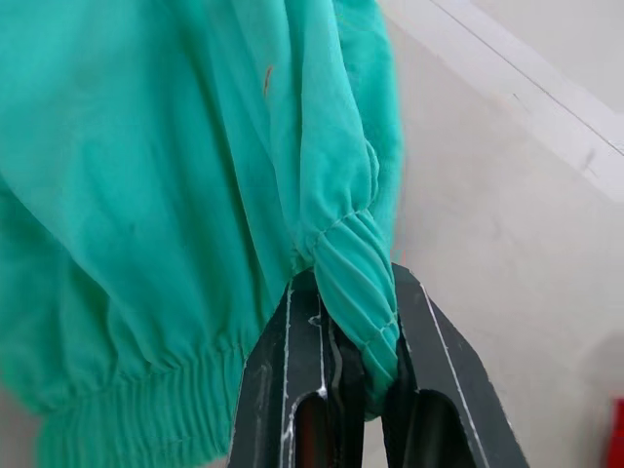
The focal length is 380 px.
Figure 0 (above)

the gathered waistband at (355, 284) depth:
6.5 centimeters
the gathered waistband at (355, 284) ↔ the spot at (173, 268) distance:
6.1 centimeters
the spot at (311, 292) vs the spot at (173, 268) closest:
the spot at (311, 292)
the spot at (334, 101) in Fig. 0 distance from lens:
8.4 centimeters
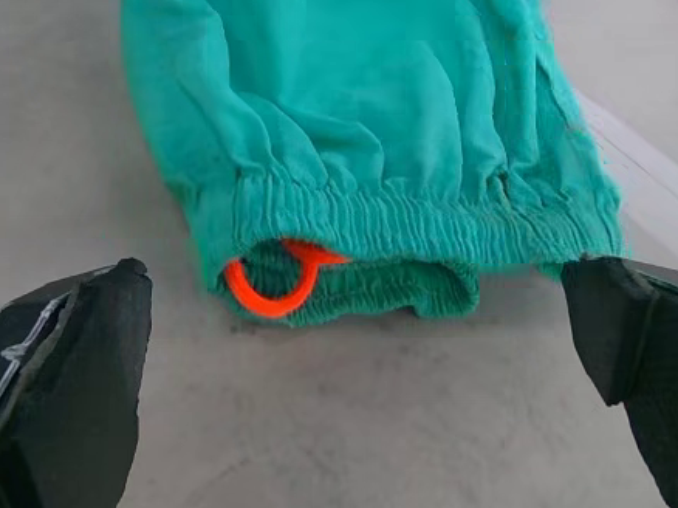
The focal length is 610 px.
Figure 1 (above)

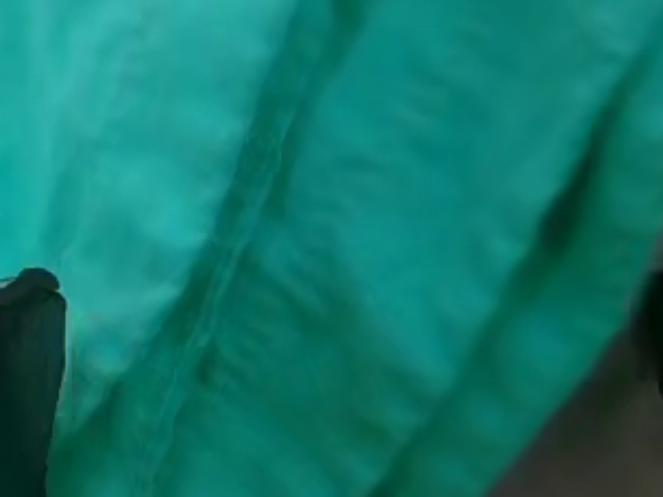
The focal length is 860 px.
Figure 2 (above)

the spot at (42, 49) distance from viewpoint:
12.5 centimeters
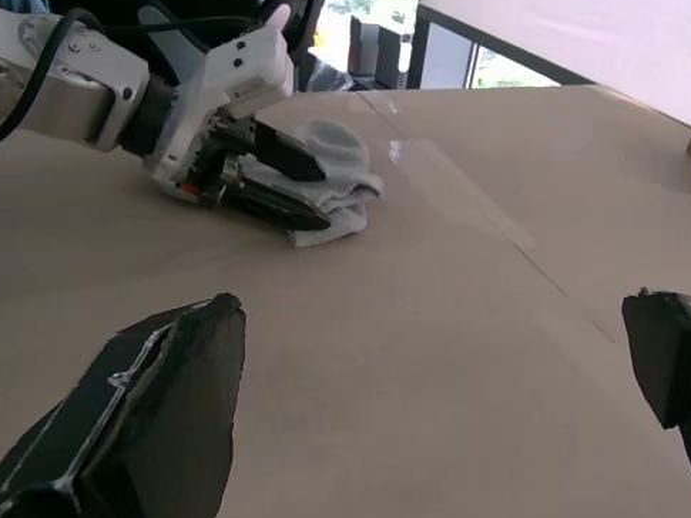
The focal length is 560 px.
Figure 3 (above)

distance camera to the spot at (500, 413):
27.2 centimeters
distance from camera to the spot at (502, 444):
25.5 centimeters
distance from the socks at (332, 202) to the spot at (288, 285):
9.3 centimeters
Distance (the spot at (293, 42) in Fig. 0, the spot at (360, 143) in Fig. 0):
3.5 centimeters
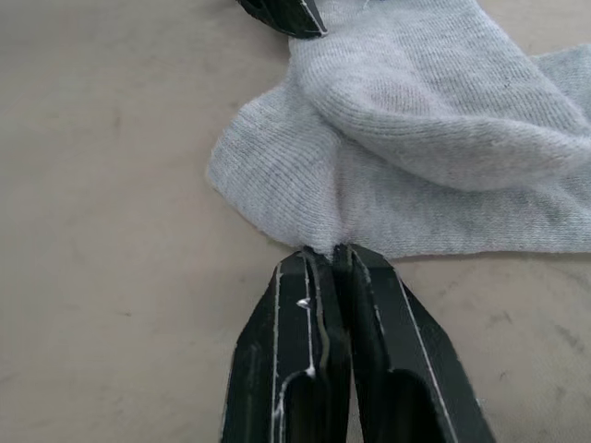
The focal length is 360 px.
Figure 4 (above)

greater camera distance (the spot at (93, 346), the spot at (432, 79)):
the spot at (432, 79)
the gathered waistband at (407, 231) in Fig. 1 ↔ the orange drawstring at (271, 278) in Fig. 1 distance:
4.1 centimeters
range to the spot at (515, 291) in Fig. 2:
9.1 centimeters
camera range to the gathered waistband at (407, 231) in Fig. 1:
16.4 centimeters
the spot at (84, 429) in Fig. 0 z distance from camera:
10.2 centimeters
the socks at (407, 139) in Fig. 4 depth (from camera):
9.8 centimeters
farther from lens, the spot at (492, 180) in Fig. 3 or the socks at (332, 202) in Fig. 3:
the spot at (492, 180) in Fig. 3
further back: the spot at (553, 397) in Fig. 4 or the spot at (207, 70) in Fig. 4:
the spot at (207, 70) in Fig. 4
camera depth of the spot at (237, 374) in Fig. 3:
9.9 centimeters
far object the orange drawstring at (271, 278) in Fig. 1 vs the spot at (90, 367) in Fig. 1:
the orange drawstring at (271, 278) in Fig. 1
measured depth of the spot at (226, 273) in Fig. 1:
15.4 centimeters
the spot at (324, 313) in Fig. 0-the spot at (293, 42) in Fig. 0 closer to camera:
the spot at (324, 313) in Fig. 0
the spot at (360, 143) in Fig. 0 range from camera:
8.2 centimeters
